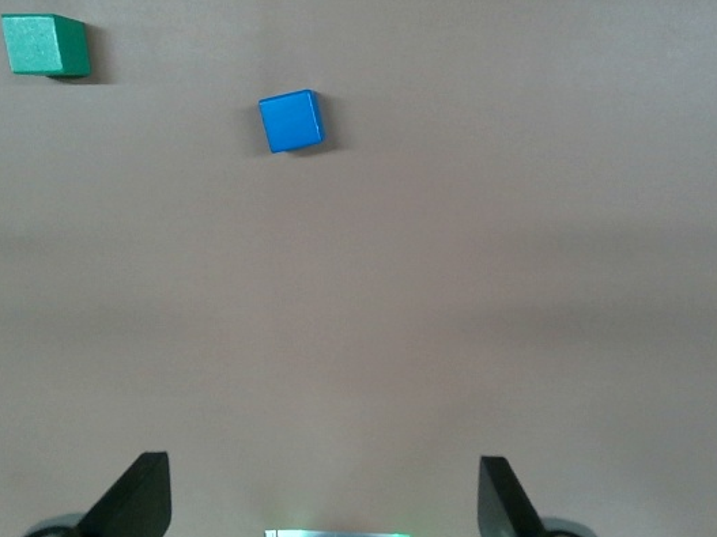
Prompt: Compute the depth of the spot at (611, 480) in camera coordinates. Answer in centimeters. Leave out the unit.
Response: 65.0

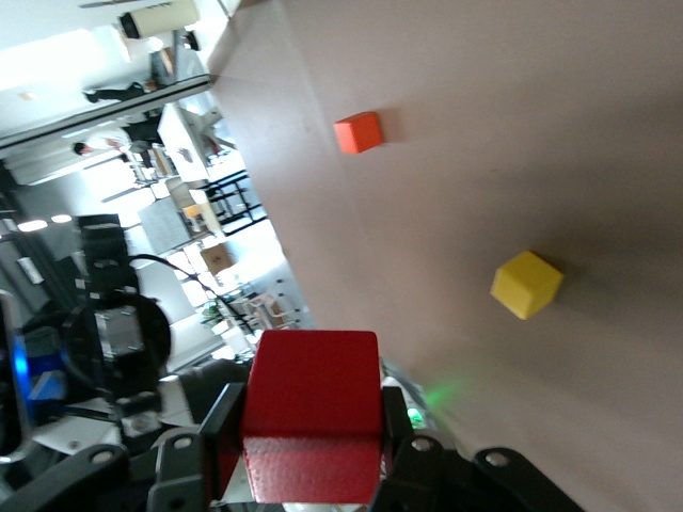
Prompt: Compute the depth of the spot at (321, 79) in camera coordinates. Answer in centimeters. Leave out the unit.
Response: 73.4

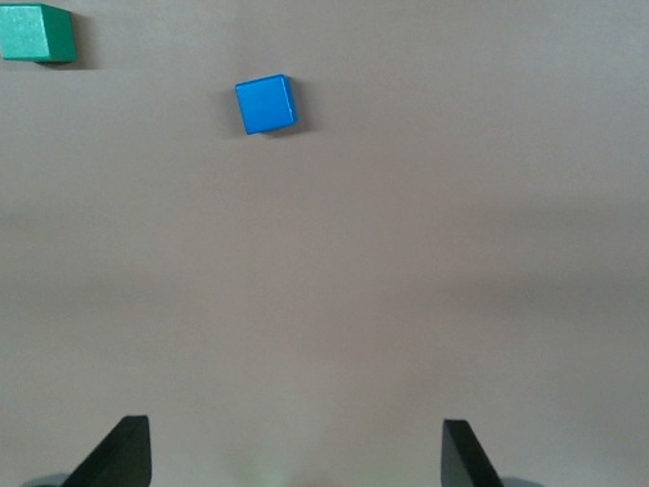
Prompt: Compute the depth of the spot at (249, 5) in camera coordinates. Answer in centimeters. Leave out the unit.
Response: 51.2

